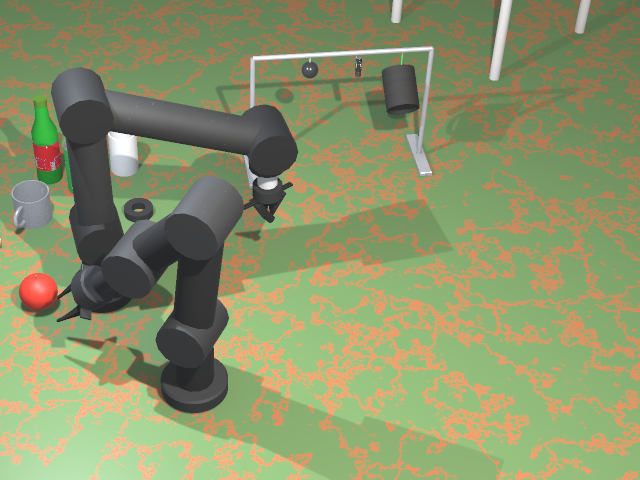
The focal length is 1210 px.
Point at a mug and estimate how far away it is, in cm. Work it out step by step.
Location: (400, 89)
Endpoints: (384, 91), (416, 87)
Size in the image = √((416 - 384)² + (91 - 87)²) = 32 px
Physical size ≈ 7.8 cm
Depth = focal length · physical size / size in the image = 1210 · 7.8 / 32 = 294.9 cm
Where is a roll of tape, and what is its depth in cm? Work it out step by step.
Location: (138, 205)
Endpoints: (124, 210), (152, 210)
Size in the image = 152 - 124 = 28 px
Physical size ≈ 6.5 cm
Depth = focal length · physical size / size in the image = 1210 · 6.5 / 28 = 280.9 cm
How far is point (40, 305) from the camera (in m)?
2.559
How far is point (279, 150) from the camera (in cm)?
246.0
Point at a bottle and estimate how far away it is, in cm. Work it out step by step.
Location: (45, 143)
Endpoints: (32, 141), (57, 137)
Size in the image = √((57 - 32)² + (141 - 137)²) = 25 px
Physical size ≈ 5.8 cm
Depth = focal length · physical size / size in the image = 1210 · 5.8 / 25 = 280.7 cm
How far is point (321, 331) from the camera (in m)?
2.587
